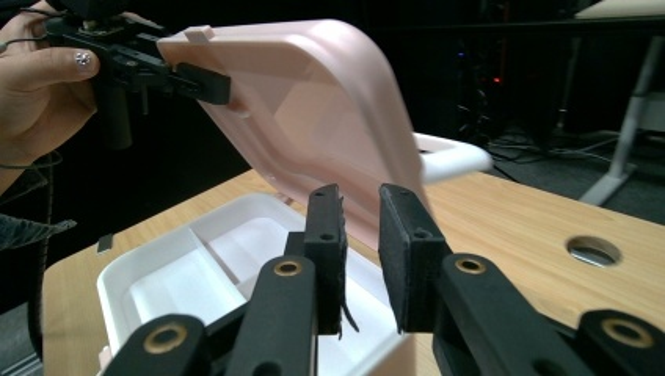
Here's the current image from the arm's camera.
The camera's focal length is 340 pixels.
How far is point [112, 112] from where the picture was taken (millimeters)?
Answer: 305
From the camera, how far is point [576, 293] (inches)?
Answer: 13
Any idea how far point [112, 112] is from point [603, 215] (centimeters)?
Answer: 55
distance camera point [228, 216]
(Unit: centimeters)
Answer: 33
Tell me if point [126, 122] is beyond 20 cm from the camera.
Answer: yes
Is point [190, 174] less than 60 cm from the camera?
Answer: no
